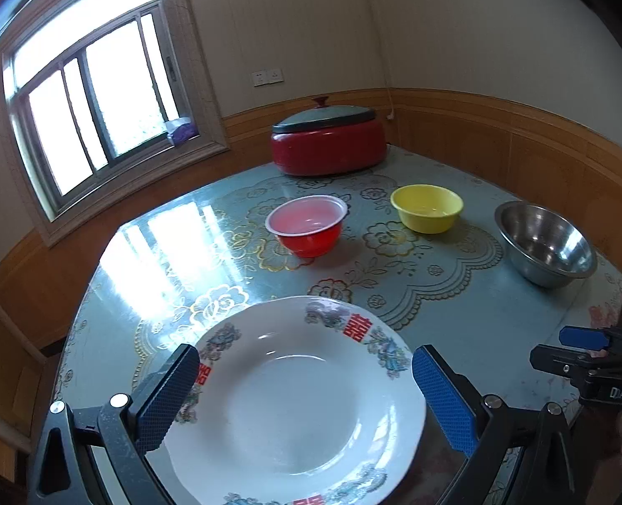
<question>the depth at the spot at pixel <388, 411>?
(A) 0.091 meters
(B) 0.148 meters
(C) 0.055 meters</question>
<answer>B</answer>
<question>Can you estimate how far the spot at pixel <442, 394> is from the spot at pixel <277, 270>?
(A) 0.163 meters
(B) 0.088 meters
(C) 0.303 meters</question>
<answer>C</answer>
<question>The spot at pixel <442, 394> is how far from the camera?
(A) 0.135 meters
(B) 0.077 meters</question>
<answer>B</answer>
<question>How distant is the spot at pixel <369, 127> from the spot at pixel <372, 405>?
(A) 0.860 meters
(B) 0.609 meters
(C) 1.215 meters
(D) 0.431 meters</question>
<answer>B</answer>
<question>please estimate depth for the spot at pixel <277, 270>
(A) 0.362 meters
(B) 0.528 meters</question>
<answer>A</answer>
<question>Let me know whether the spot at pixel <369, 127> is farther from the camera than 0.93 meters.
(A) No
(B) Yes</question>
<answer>A</answer>
